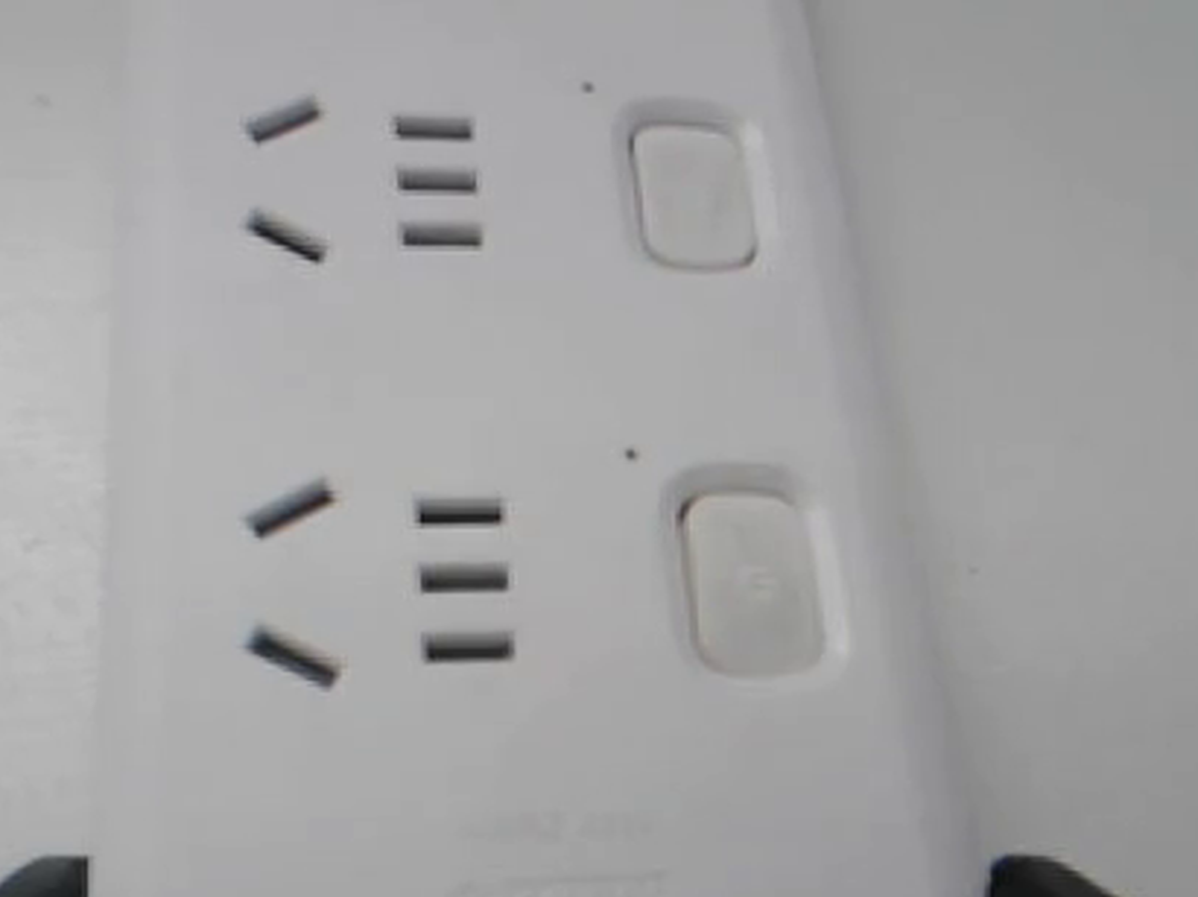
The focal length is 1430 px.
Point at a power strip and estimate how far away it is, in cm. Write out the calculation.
Location: (536, 875)
Opposite edges: (109, 620), (916, 620)
Apparent size = 916 − 109 = 807 px
True size ≈ 7.0 cm
Depth = focal length × true size ÷ apparent size = 1430 × 7.0 ÷ 807 = 12.4 cm
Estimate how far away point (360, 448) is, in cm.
12.7
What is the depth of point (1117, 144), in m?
0.187
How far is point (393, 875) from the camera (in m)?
0.113
